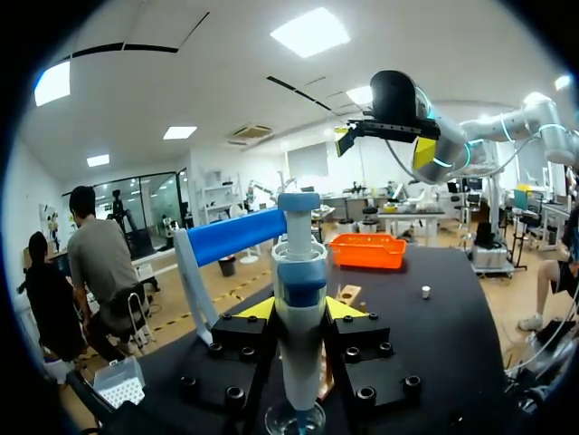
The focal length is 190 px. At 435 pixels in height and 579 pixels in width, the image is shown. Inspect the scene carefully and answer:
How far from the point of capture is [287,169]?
6.740 m

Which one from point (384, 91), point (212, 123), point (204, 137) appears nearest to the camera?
point (384, 91)

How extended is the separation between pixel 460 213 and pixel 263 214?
5318 mm

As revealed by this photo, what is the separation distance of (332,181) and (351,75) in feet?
12.851

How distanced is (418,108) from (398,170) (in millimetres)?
5186

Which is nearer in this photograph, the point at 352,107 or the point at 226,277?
the point at 226,277

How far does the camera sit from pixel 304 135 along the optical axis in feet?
15.450

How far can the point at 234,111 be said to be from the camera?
2777mm

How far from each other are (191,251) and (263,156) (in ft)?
20.477

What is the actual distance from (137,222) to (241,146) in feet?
12.111

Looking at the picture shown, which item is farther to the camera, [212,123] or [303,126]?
[303,126]

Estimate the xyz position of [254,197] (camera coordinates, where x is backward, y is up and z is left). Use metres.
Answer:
(-3.189, 0.505, 0.748)

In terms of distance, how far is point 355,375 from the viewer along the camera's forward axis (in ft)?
0.181

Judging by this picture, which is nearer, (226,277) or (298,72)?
(298,72)

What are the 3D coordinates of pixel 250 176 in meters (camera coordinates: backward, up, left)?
(-5.577, 1.534, 1.473)

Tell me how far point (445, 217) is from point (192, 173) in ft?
22.140

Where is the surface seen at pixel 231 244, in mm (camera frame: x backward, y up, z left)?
(-360, -34, 132)

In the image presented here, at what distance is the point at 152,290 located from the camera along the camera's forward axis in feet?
7.155

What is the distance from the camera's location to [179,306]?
1.788m

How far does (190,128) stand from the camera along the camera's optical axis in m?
2.847

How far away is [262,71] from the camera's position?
5.705 feet

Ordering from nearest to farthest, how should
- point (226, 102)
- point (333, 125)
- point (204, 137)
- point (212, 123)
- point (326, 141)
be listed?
point (226, 102), point (212, 123), point (204, 137), point (333, 125), point (326, 141)

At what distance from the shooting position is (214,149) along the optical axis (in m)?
4.599
